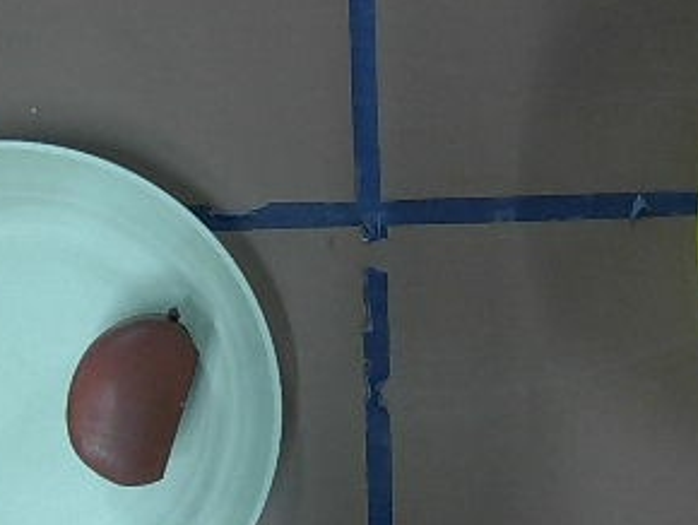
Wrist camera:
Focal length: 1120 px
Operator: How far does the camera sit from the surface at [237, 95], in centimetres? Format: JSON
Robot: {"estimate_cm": 43.8}
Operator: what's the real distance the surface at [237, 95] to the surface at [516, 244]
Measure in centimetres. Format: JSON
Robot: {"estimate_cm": 12.5}
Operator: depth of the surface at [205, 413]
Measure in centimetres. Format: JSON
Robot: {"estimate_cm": 43.1}
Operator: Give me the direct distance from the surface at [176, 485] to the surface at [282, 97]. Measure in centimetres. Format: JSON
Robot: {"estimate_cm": 15.8}
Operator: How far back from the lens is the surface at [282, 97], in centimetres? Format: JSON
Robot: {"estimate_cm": 44.0}
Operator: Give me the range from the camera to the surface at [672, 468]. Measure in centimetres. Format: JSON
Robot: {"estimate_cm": 45.8}
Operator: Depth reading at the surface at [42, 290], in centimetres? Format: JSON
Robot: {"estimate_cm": 42.8}
